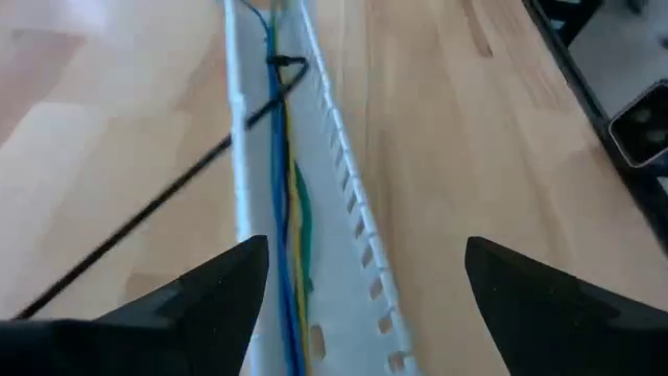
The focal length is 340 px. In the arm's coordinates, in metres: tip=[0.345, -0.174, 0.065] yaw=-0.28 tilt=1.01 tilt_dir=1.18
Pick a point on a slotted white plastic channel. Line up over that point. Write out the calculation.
Slotted white plastic channel: at (353, 304)
Going straight down, the gripper lands at: (332, 319)
Offset right in the image ≈ 0.010 m
Offset up in the image ≈ 0.007 m
Image right, in the arm's axes = (cos(yaw), sin(yaw)) = (cos(-0.28), sin(-0.28)) = (0.961, -0.276)
Image up, in the arm's axes = (-sin(yaw), cos(yaw)) = (0.276, 0.961)
Move = offset right × image right + offset up × image up = 0.010 × (0.961, -0.276) + 0.007 × (0.276, 0.961) = (0.012, 0.004) m
Goal = tip + move = (0.345, -0.174) + (0.012, 0.004) = (0.357, -0.170) m
Length of the move = √(0.012² + 0.004²) = 0.013 m
Lined up before moving (within 0.02 m)? 0.013 < 0.02, so yes
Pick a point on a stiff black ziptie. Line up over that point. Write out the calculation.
Stiff black ziptie: at (214, 153)
Going straight down, the gripper lands at: (332, 319)
Offset right in the image ≈ -0.076 m
Offset up in the image ≈ 0.096 m
Image right, in the arm's axes = (cos(yaw), sin(yaw)) = (cos(-0.28), sin(-0.28)) = (0.961, -0.276)
Image up, in the arm's axes = (-sin(yaw), cos(yaw)) = (0.276, 0.961)
Move = offset right × image right + offset up × image up = -0.076 × (0.961, -0.276) + 0.096 × (0.276, 0.961) = (-0.047, 0.113) m
Goal = tip + move = (0.345, -0.174) + (-0.047, 0.113) = (0.298, -0.061) m
Length of the move = √((-0.047)² + 0.113²) = 0.122 m
Lined up before moving (within 0.02 m)? 0.122 ≥ 0.02, so no
